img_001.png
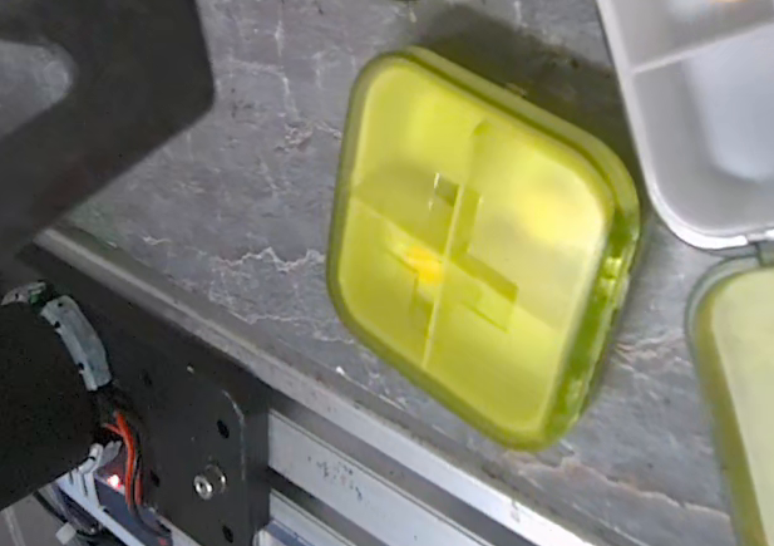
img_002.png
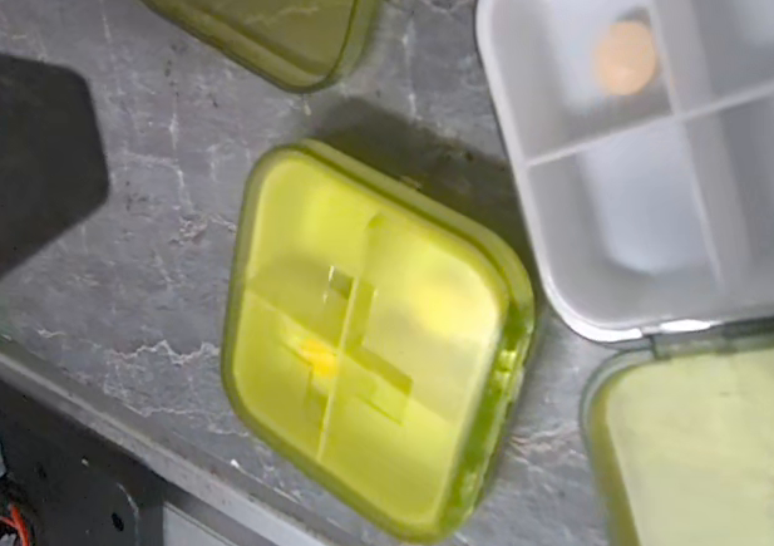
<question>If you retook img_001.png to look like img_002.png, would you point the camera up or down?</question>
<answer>up</answer>
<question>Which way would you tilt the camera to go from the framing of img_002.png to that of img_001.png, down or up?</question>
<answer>down</answer>
